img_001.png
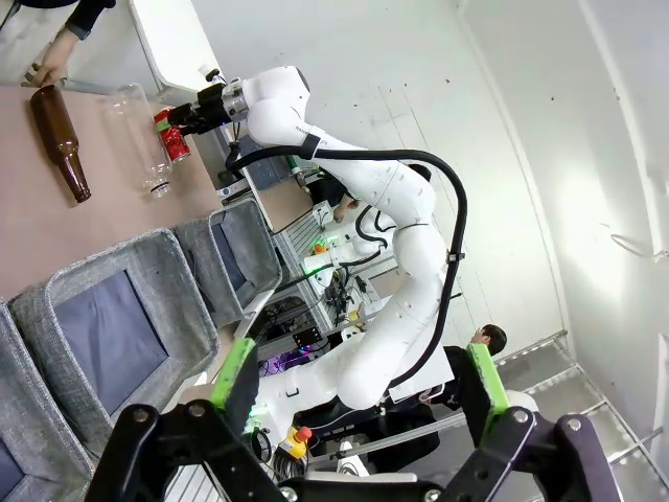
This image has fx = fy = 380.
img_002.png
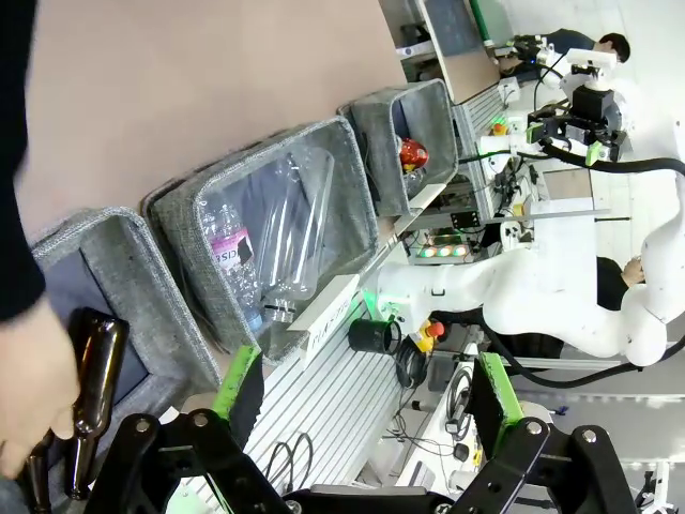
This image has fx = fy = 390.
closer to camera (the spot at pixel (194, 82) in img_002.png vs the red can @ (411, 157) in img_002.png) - the spot at pixel (194, 82) in img_002.png
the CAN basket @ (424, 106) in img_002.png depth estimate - 0.83 m
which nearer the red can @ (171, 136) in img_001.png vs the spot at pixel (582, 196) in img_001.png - the red can @ (171, 136) in img_001.png
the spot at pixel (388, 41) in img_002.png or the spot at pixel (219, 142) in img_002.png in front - the spot at pixel (219, 142) in img_002.png
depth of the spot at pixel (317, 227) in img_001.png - 2.72 m
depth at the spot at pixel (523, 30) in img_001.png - 2.10 m
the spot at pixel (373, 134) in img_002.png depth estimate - 0.64 m
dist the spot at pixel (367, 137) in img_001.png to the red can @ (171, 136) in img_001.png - 2.34 m
